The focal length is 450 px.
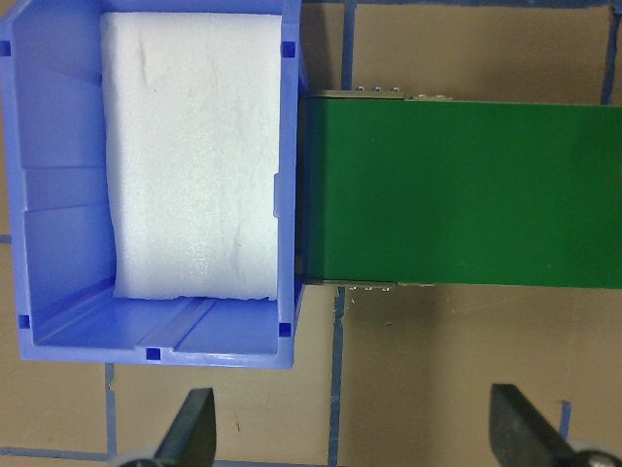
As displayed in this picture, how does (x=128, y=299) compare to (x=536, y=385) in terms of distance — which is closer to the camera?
(x=128, y=299)

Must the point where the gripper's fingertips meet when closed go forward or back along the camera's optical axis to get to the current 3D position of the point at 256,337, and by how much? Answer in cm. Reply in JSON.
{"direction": "forward", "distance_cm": 19.3}

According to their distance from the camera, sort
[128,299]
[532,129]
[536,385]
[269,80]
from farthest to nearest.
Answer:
[536,385] > [128,299] > [269,80] > [532,129]

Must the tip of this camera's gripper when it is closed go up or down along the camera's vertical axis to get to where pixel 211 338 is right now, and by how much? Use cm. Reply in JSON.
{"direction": "down", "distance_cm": 2.3}

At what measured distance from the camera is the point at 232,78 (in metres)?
0.395

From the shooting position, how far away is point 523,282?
0.371 m

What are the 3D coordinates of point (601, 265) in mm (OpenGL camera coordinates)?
(235, -27, -369)

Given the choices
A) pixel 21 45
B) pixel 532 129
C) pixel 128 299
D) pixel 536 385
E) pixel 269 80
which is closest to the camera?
pixel 21 45

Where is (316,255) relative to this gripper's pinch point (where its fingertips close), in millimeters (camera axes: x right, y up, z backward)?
(-11, 40, -210)

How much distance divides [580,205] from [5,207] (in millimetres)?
531

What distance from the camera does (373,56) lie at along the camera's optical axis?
415 millimetres

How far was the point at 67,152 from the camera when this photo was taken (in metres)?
0.360

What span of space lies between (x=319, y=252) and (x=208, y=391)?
0.236 m

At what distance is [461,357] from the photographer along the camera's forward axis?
45.5 centimetres

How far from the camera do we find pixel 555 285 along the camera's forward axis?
0.371 metres

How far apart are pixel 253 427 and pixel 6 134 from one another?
0.351 meters

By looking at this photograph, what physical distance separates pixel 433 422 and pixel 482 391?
0.060 metres

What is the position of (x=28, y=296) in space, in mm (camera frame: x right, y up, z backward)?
(-206, -46, -322)

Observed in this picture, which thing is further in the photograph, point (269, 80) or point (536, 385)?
point (536, 385)

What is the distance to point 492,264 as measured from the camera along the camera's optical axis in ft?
1.213

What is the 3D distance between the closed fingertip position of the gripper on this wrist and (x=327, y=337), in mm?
299

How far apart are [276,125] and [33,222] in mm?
205

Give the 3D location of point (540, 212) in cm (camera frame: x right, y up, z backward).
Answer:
(18.3, 1.6, -36.4)

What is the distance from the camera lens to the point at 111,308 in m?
0.402

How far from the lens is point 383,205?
0.365 meters

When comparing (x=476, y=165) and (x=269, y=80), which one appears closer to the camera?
(x=476, y=165)

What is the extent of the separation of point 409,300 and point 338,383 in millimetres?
114
